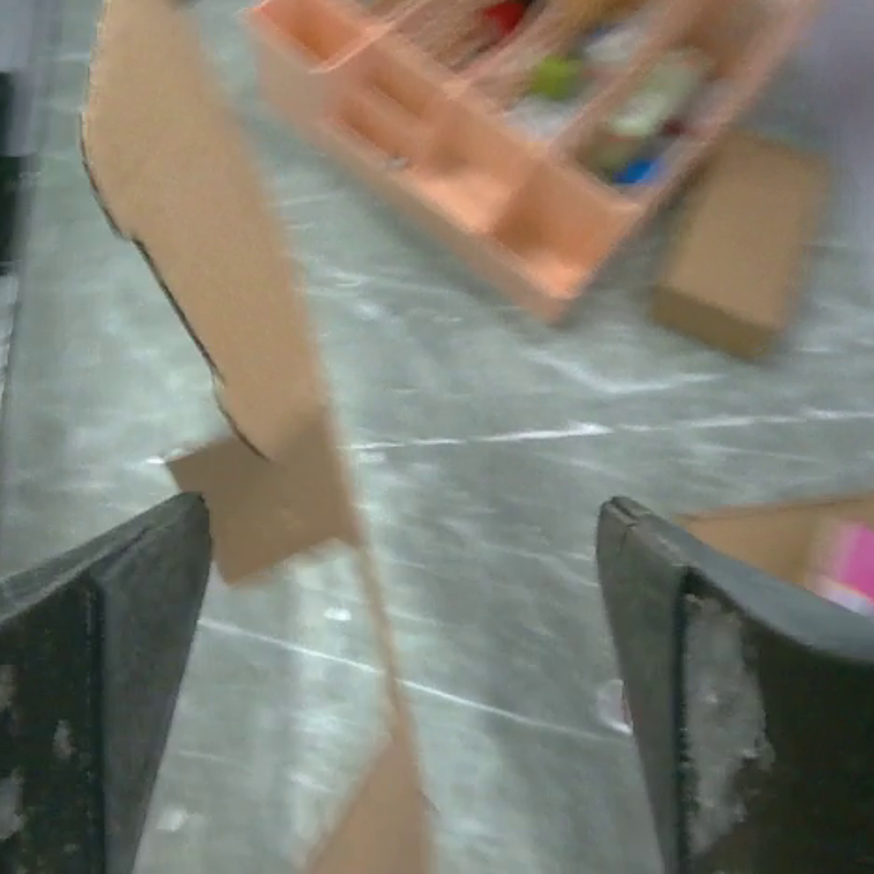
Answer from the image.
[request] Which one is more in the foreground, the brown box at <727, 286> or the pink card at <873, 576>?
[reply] The pink card.
